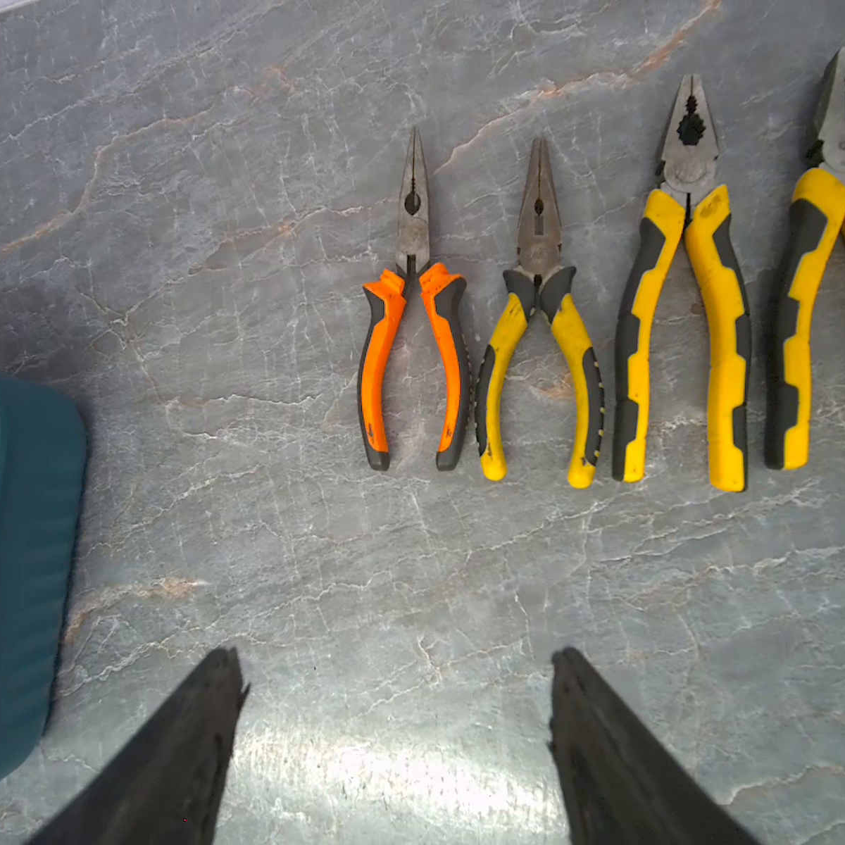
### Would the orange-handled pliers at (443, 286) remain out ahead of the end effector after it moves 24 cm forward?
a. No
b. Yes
a. No

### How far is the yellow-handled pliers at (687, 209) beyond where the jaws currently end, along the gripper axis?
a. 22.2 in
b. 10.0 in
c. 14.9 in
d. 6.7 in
d. 6.7 in

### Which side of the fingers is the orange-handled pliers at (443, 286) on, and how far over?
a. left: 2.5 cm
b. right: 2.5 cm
b. right: 2.5 cm

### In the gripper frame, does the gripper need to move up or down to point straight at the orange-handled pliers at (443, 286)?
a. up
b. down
a. up

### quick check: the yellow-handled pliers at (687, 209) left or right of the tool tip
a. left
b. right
b. right

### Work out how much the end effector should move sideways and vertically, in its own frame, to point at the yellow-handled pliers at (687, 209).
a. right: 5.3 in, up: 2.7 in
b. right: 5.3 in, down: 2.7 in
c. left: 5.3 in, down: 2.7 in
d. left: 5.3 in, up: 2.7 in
a. right: 5.3 in, up: 2.7 in

